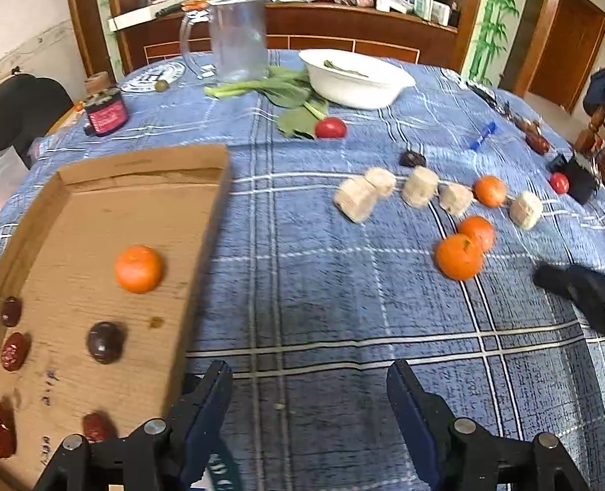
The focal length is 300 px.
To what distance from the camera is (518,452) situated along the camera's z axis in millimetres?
53

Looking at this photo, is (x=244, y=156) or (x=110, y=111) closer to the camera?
(x=244, y=156)

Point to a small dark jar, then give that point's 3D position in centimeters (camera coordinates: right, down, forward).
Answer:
(106, 114), at (-26.6, -18.8, 32.4)

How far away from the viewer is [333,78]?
32.1cm

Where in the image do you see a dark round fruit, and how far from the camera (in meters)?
[105,342], 0.149 meters

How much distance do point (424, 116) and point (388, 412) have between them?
0.373 meters

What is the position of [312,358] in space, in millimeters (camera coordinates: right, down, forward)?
(6, 66, 169)

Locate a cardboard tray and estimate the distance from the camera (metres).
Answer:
(65, 230), 0.232 metres

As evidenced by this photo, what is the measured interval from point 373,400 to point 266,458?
0.070 metres

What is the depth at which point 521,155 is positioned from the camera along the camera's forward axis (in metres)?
0.332

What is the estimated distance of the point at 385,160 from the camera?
28.5cm

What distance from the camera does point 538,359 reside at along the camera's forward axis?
0.538 feet

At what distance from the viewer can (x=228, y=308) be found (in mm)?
189

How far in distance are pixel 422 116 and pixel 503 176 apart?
139mm

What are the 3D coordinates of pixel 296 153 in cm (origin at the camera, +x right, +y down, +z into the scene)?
(-0.6, -8.9, 28.3)

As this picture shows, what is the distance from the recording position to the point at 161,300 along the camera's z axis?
188 mm

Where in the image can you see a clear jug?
(235, 38)

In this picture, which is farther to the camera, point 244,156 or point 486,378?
point 244,156

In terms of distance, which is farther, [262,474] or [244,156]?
[244,156]

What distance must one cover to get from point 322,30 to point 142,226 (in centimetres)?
85.0

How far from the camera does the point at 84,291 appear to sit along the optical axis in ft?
0.623
